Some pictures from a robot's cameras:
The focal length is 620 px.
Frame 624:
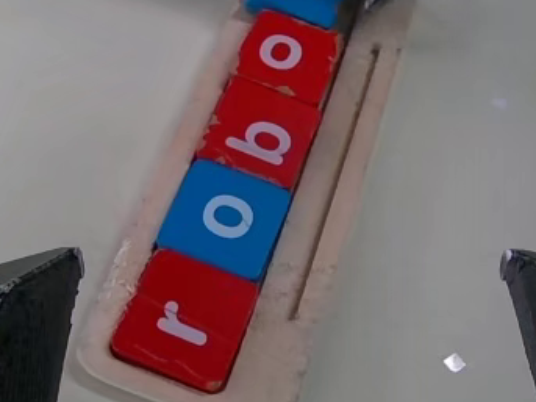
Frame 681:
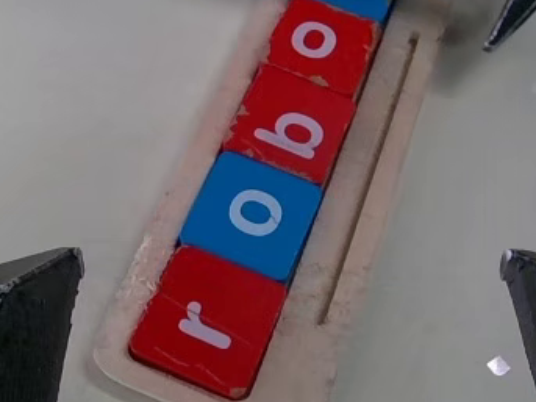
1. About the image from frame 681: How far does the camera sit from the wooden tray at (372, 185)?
Looks like 18.0 cm.
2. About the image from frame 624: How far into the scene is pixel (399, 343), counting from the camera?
About 17.3 cm from the camera.
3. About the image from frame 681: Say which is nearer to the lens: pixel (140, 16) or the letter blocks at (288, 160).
Pretty sure it's the letter blocks at (288, 160).
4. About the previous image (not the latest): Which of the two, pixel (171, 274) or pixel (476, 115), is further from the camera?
Pixel (476, 115).
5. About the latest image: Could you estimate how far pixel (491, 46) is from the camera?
I'd say 19.4 cm.
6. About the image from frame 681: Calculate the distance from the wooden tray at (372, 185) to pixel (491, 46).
That's roughly 6.0 cm.
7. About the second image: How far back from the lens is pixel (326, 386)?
It's about 15.2 cm away.
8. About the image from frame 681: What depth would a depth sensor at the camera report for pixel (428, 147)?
It's about 19.2 cm away.
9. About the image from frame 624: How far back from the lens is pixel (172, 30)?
Roughly 21.7 cm.
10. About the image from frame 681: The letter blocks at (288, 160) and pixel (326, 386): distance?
Roughly 6.2 cm.
